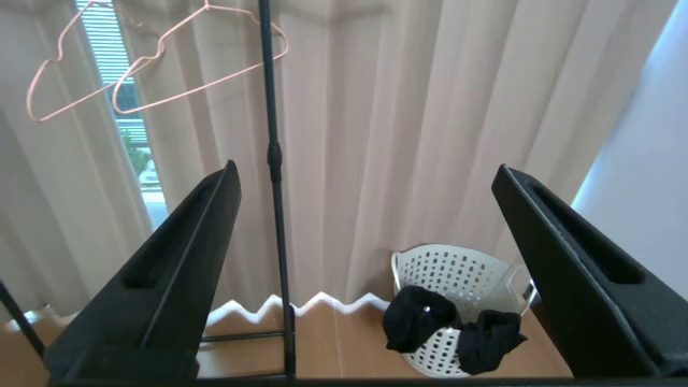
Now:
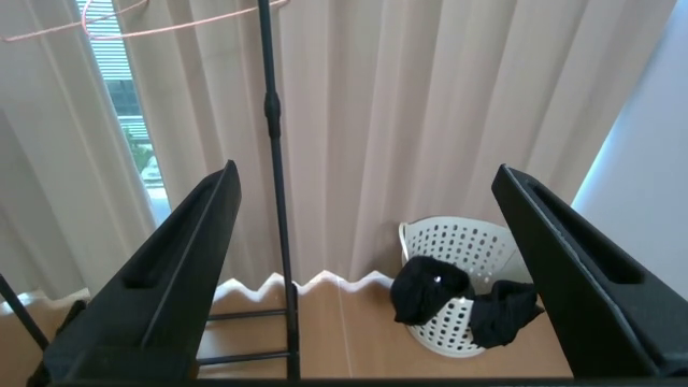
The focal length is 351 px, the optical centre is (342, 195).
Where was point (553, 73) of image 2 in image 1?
[537, 117]
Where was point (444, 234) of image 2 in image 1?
[435, 261]
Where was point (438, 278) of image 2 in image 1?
[427, 308]
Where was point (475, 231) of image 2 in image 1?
[465, 258]
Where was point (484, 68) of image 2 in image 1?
[472, 113]
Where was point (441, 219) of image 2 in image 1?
[432, 247]
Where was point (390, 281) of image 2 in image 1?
[384, 304]
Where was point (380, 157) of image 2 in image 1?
[374, 191]
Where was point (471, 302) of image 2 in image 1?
[458, 332]
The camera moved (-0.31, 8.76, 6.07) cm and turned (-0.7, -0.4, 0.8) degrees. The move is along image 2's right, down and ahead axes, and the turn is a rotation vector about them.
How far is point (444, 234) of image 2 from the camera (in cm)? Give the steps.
Same point in image 1: (435, 261)
Lens distortion: small
Corrected for the turn = (435, 261) rotated by (0.7, 0.4, -0.8) degrees = (438, 255)
Shift in y = 255 - 234 = 21 px
Pixels from centre = 255 - 195 = 60 px
Depth = (focal length * move down - pixels from centre * move ahead) / shift = (351 * 8.76 - 60 * 6.07) / 21 = (3074.76 - 364.2) / 21 = 2710.56 / 21 = 129.1 cm
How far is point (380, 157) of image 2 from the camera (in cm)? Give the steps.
Same point in image 1: (374, 191)
Lens distortion: small
Corrected for the turn = (374, 191) rotated by (0.7, 0.4, -0.8) degrees = (376, 186)
Shift in y = 186 - 157 = 29 px
Pixels from centre = 186 - 195 = -9 px
Depth = (focal length * move down - pixels from centre * move ahead) / shift = (351 * 8.76 - (-9) * 6.07) / 29 = (3074.76 - (-54.63)) / 29 = 3129.39 / 29 = 107.9 cm
